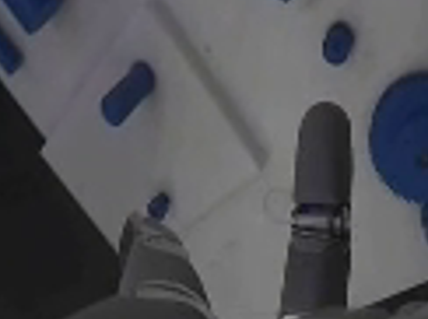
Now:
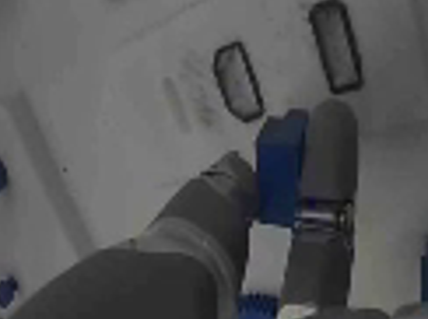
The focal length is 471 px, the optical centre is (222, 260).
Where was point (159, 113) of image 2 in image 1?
out of view
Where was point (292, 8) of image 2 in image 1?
out of view
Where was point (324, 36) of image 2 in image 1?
out of view
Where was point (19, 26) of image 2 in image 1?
out of view
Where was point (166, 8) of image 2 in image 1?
out of view
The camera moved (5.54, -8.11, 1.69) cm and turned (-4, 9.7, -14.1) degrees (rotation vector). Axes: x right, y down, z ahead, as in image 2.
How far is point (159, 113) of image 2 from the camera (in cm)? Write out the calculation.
In image 1: out of view, so can't triangulate
Depth ≈ 17.7 cm
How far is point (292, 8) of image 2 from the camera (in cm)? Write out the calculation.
In image 1: out of view, so can't triangulate
Depth ≈ 13.6 cm
